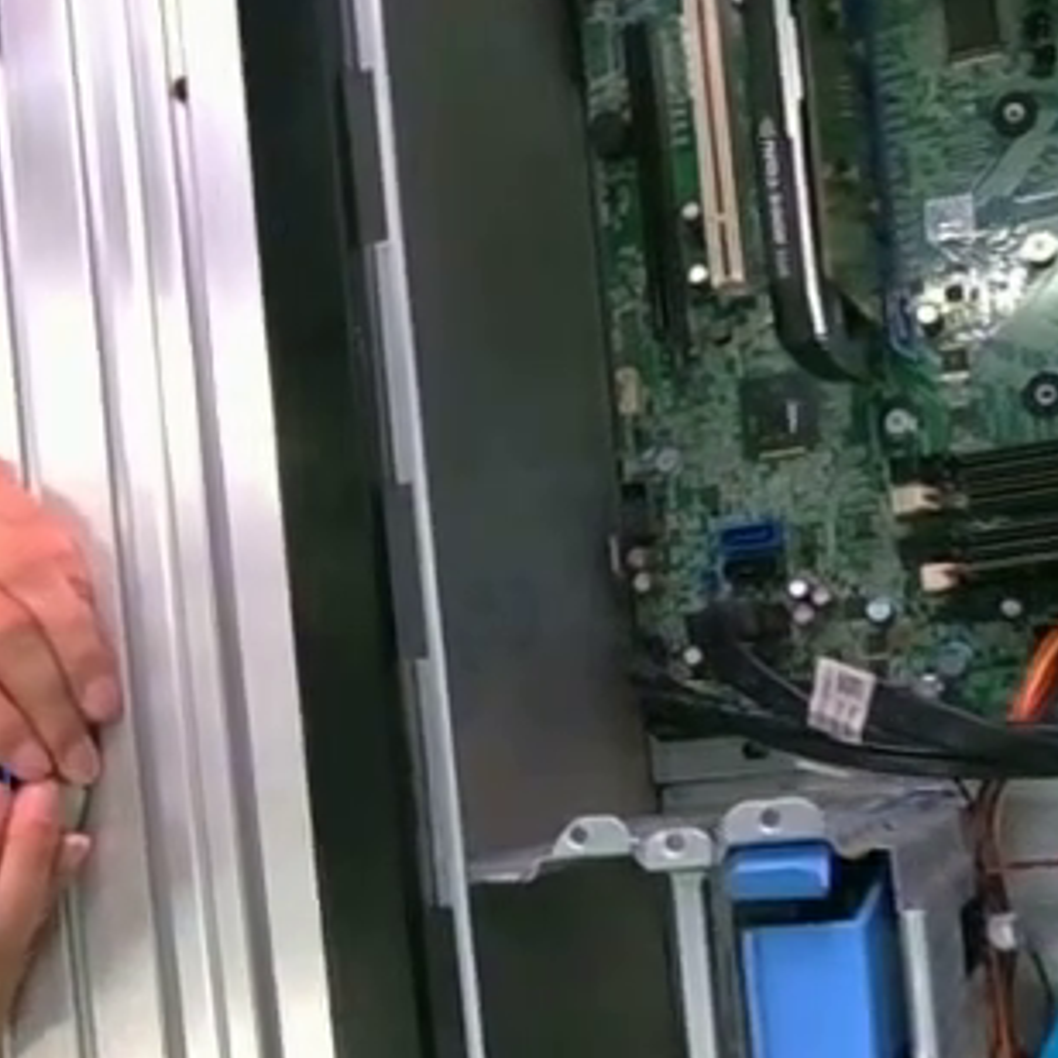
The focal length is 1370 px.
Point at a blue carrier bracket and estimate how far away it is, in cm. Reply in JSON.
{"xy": [815, 912], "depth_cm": 23.9}
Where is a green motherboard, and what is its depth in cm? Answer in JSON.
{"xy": [991, 334], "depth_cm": 36.2}
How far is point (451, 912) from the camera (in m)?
0.245
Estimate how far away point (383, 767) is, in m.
0.242
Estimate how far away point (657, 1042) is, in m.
0.385
